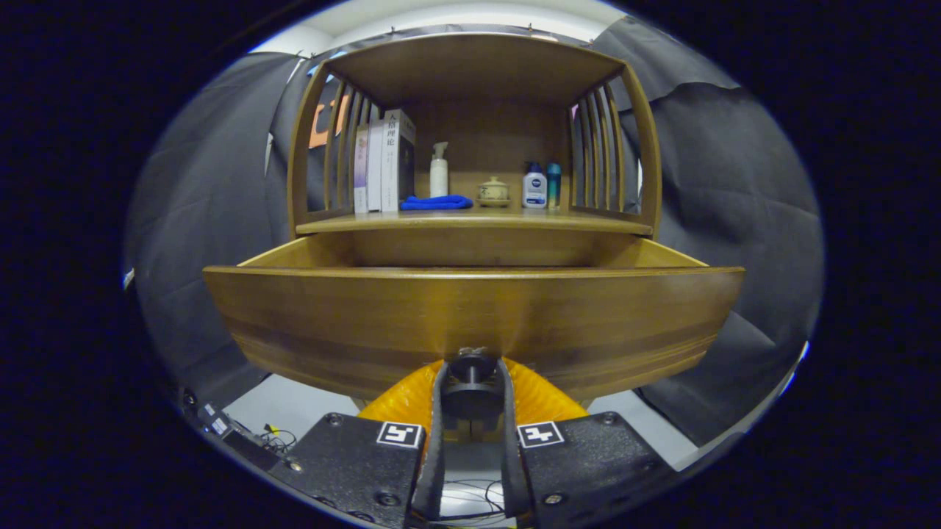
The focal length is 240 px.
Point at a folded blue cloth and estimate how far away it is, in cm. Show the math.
Pixel: (434, 202)
Endpoints: (401, 203), (472, 202)
Apparent size = √((472 - 401)² + (203 - 202)²) = 71 px
Real size ≈ 14.8 cm
Depth = focal length × real size / apparent size = 240 × 14.8 / 71 = 50.0 cm
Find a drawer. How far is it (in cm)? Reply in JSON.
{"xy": [309, 253], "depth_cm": 28.0}
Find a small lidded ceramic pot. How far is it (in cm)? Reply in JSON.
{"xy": [493, 191], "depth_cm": 51.4}
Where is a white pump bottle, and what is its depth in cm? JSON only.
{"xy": [439, 170], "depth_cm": 52.5}
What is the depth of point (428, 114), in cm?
50.4
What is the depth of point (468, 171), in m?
0.566
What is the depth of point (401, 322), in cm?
13.0
